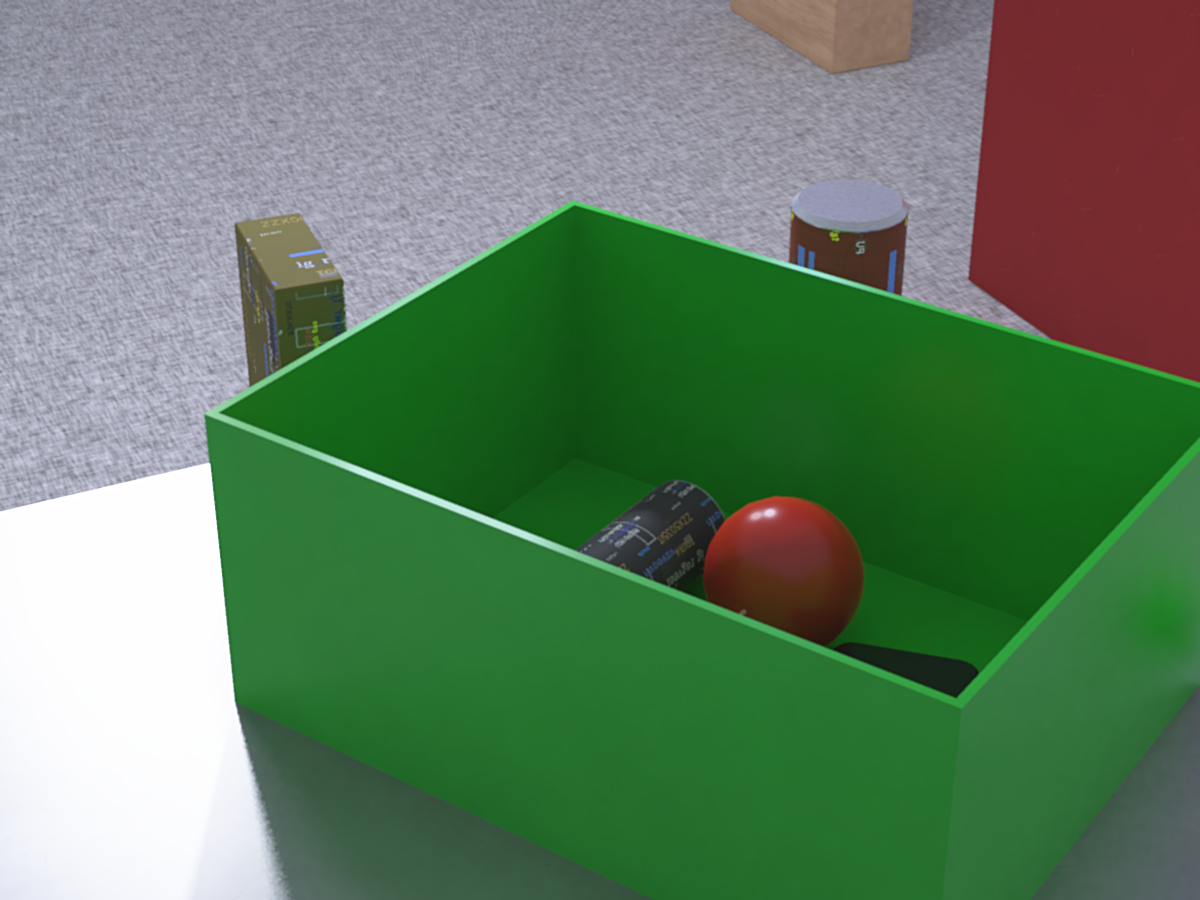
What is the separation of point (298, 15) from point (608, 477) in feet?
11.306

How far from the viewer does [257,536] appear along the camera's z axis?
1.074 meters

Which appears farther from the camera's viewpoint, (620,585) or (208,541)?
(208,541)

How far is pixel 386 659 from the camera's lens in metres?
1.056

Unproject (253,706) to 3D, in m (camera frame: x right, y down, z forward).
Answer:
(-0.177, 0.131, 1.136)

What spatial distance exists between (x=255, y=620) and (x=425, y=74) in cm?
330.6

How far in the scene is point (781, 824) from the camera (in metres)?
0.946

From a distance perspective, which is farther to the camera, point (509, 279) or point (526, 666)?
point (509, 279)

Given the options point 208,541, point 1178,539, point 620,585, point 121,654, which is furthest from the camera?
point 208,541

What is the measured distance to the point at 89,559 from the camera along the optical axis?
1.258 meters

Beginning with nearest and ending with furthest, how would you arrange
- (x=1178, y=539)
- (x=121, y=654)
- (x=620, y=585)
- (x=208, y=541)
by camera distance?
(x=620, y=585)
(x=1178, y=539)
(x=121, y=654)
(x=208, y=541)

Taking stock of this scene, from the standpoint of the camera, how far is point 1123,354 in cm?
319.7

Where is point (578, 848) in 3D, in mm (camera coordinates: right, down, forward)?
(-10, 185, 1032)

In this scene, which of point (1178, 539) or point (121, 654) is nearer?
point (1178, 539)

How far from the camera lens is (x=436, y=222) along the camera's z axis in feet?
12.206

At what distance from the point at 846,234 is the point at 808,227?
0.026m

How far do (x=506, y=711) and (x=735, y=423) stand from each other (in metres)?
0.302

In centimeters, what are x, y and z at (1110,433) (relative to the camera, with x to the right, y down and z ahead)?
(25.7, -0.8, 112.0)

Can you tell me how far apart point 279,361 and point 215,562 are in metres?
0.129

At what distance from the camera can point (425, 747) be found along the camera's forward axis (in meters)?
1.067

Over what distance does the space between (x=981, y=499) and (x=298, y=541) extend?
14.52 inches

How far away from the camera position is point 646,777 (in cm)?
98.3

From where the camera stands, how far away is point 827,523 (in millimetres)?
1141
